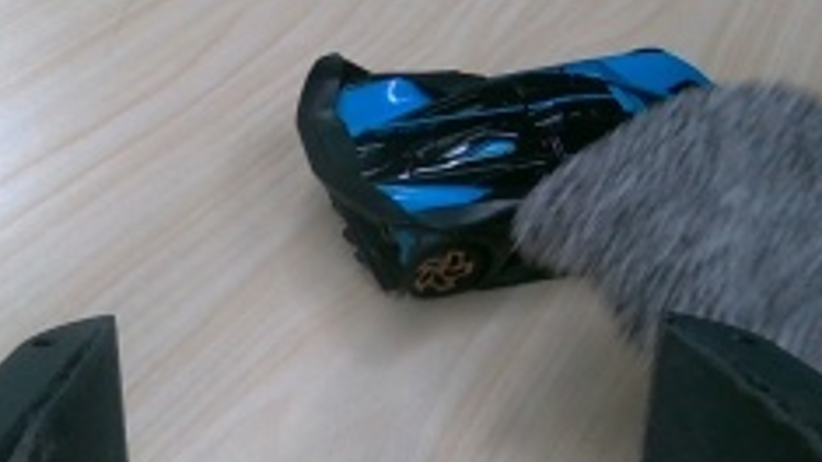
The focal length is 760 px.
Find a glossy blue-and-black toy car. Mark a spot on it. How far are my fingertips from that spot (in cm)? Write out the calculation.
Where the fingertips would meet: pixel (377, 366), depth ~ 11.4 cm
Glossy blue-and-black toy car: pixel (463, 166), depth ~ 19.8 cm
Forward = object depth - fingertip depth = 19.8 - 11.4 = 8.4 cm
Right of the fingertips ~ 3.0 cm
Down from the fingertips ~ -4.6 cm
Distance = sqrt(forward**2 + right**2 + down**2) = sqrt(8.4**2 + 3.0**2 + (-4.6)**2) = 10.0 cm
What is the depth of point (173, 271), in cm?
20.9
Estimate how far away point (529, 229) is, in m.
0.158
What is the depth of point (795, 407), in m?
0.075
